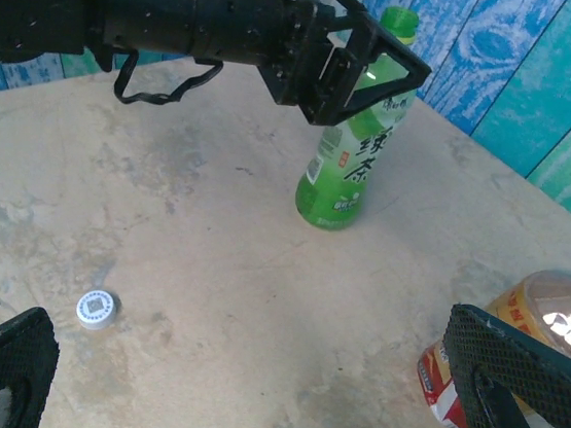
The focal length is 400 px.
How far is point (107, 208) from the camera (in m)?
0.41
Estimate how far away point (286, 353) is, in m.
0.33
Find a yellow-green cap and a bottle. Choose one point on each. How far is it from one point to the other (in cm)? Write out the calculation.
Yellow-green cap: pixel (400, 22), depth ≈ 28.9 cm
Bottle: pixel (333, 182), depth ≈ 37.9 cm
Gap in the image plane ≈ 11.8 cm
Depth gap = 37.9 - 28.9 = 9.0 cm
Total distance = √(gap in the image plane² + depth gap²) = √(11.8² + 9.0²) = 14.8 cm
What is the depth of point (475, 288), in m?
0.40
